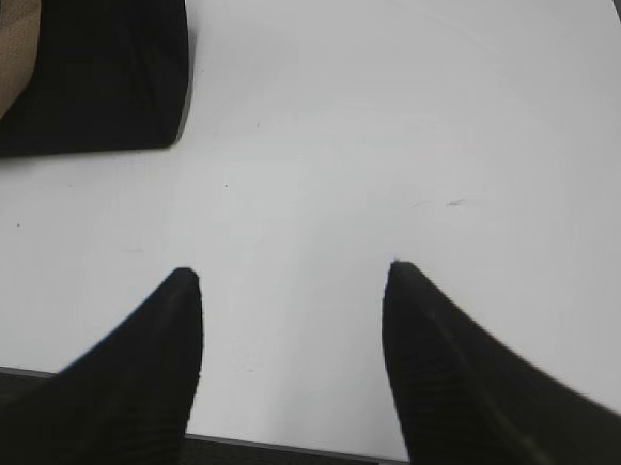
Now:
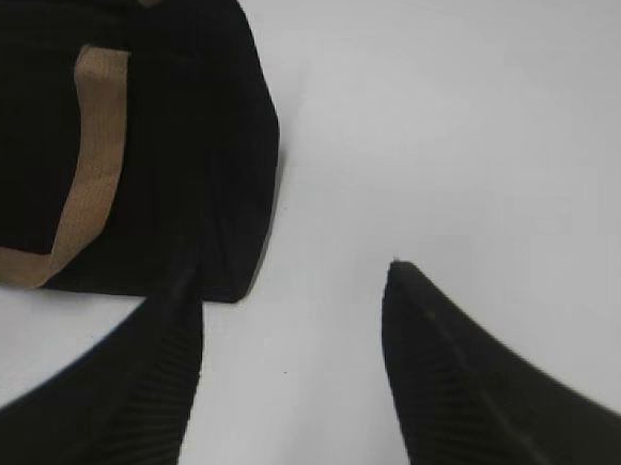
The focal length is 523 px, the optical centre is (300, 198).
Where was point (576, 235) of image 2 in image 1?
[473, 75]
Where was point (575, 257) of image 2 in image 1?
[473, 90]
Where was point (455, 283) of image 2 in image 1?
[383, 116]
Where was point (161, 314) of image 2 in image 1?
on the gripper
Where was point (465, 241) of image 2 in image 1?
[388, 87]
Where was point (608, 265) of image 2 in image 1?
[497, 93]
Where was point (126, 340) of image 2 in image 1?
on the gripper
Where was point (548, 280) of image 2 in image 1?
[453, 107]
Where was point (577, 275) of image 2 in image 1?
[474, 101]
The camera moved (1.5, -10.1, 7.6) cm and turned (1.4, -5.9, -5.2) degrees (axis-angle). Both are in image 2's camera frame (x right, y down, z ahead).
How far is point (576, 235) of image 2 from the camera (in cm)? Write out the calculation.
In image 1: (473, 75)
Lens distortion: small
Corrected for the turn = (473, 75) rotated by (-1.4, 5.9, 5.2) degrees = (544, 103)
Disparity in y = 103 - 235 = -132 px
Pixels from centre = 103 - 198 = -95 px
Depth = (focal length * move down - pixels from centre * move ahead) / disparity = (523 * (-10.1) - (-95) * 7.6) / (-132) = (-5282.3 - (-722)) / (-132) = -4560.3 / (-132) = 34.5 cm
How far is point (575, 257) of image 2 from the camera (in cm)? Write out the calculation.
In image 1: (473, 90)
Lens distortion: small
Corrected for the turn = (473, 90) rotated by (-1.4, 5.9, 5.2) degrees = (543, 118)
Disparity in y = 118 - 257 = -139 px
Pixels from centre = 118 - 198 = -80 px
Depth = (focal length * move down - pixels from centre * move ahead) / disparity = (523 * (-10.1) - (-80) * 7.6) / (-139) = (-5282.3 - (-608)) / (-139) = -4674.3 / (-139) = 33.6 cm
